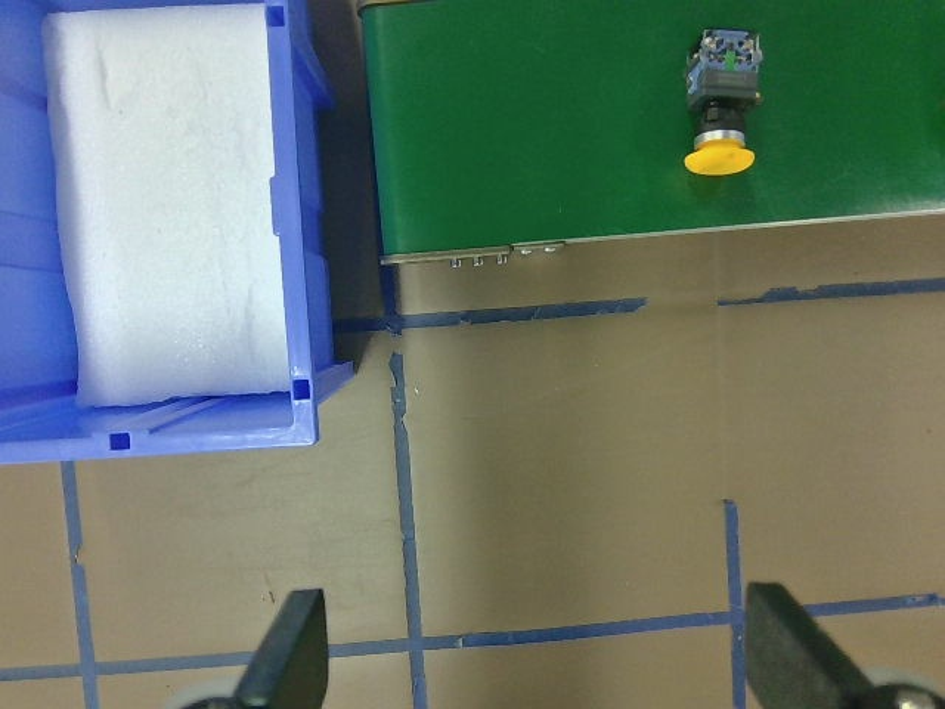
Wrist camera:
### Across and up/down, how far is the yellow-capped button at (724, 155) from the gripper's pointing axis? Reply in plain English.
Go 134 millimetres right and 150 millimetres up.

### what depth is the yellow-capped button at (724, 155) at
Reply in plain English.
Estimated at 405 millimetres.

